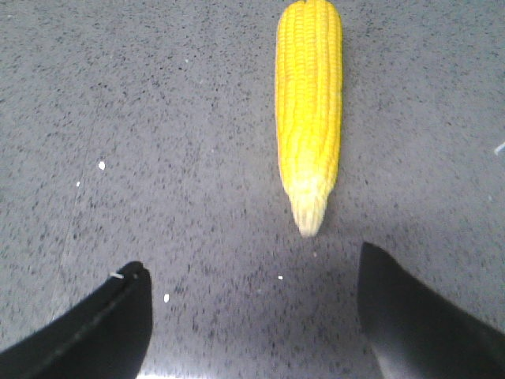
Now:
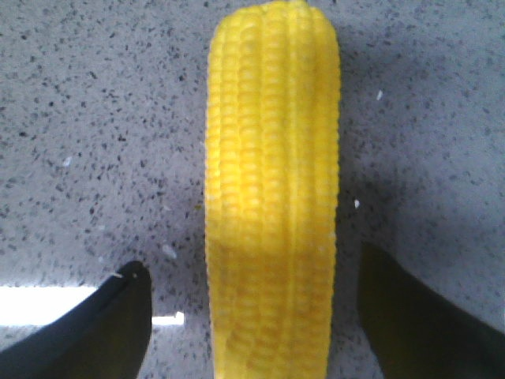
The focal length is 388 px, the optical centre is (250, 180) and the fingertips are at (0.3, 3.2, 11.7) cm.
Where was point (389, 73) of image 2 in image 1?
[369, 49]
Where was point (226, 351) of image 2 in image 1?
[286, 142]
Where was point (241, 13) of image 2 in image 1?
[294, 3]
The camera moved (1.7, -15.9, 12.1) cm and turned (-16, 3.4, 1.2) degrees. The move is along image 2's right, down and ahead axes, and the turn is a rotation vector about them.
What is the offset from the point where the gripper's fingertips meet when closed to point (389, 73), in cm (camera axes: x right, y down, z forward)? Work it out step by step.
Same point in image 1: (369, 49)
Lens distortion: small
Without the rotation = (369, 49) rotated by (16, -3.4, -1.2) degrees = (356, -87)
Shift in y = -87 - 73 = -160 px
Pixels from centre = -87 - 180 = -267 px
Depth = (focal length * move down - pixels from centre * move ahead) / shift = (388 * (-15.9) - (-267) * 12.1) / (-160) = (-6169.2 - (-3230.7)) / (-160) = -2938.5 / (-160) = 18.4 cm
Right of the camera = (x - centre x) * depth / focal length = (389 - 250) * 18.4 / 388 = 6.6 cm
Down from the camera = (y - centre y) * depth / focal length = (73 - 180) * 18.4 / 388 = -5.1 cm
From the fingertips = (right, down, depth) - fingertips = (6.6, -5.1, 18.4) - (0.3, 3.2, 11.7) = (6.3, -8.3, 6.7) cm
If I closed now, would that point be between the fingertips? no
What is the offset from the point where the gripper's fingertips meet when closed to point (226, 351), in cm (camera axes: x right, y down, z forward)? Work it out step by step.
Same point in image 1: (286, 142)
Lens distortion: small
Without the rotation = (286, 142) rotated by (16, -3.4, -1.2) degrees = (262, 26)
Shift in y = 26 - 351 = -325 px
Pixels from centre = 26 - 180 = -154 px
Depth = (focal length * move down - pixels from centre * move ahead) / shift = (388 * (-15.9) - (-154) * 12.1) / (-325) = (-6169.2 - (-1863.4)) / (-325) = -4305.8 / (-325) = 13.2 cm
Right of the camera = (x - centre x) * depth / focal length = (226 - 250) * 13.2 / 388 = -0.8 cm
Down from the camera = (y - centre y) * depth / focal length = (351 - 180) * 13.2 / 388 = 5.8 cm
From the fingertips = (right, down, depth) - fingertips = (-0.8, 5.8, 13.2) - (0.3, 3.2, 11.7) = (-1.1, 2.6, 1.5) cm
If I closed now, would that point be between the fingertips? no
